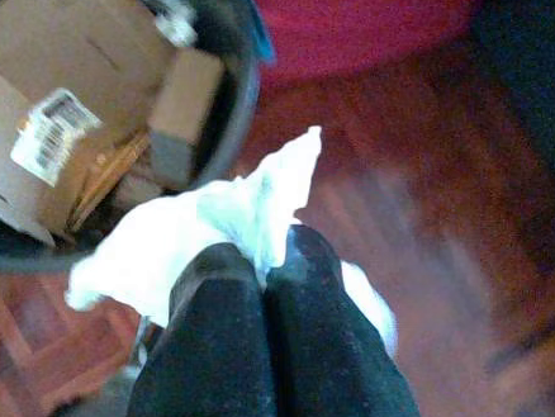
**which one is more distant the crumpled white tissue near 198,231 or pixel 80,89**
pixel 80,89

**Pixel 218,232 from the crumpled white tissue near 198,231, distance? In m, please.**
0.006 m

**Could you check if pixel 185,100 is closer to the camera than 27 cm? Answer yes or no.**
no

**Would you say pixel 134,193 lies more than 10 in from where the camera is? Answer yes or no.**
yes

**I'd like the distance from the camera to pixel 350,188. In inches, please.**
26.1 in

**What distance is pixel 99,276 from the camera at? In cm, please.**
10.7 cm

